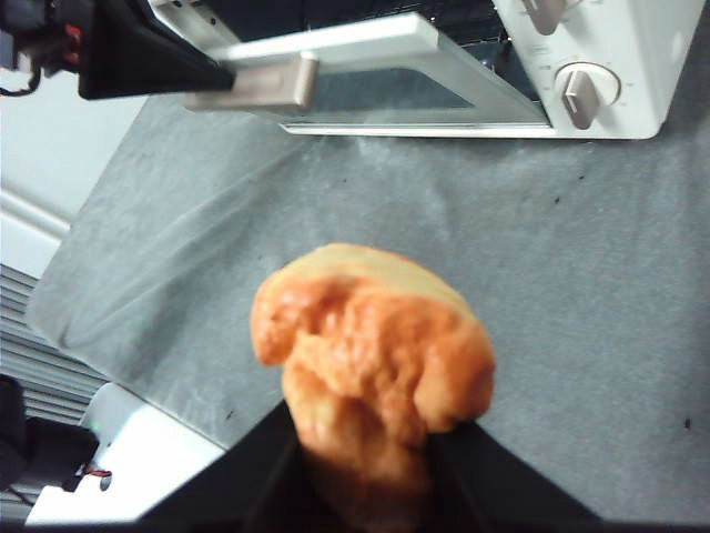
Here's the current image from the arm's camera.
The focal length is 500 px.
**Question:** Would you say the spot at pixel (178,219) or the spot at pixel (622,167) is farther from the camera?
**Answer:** the spot at pixel (178,219)

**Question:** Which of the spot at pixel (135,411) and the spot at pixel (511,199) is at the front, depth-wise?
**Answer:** the spot at pixel (511,199)

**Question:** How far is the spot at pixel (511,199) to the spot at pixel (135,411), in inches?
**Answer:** 16.9 inches

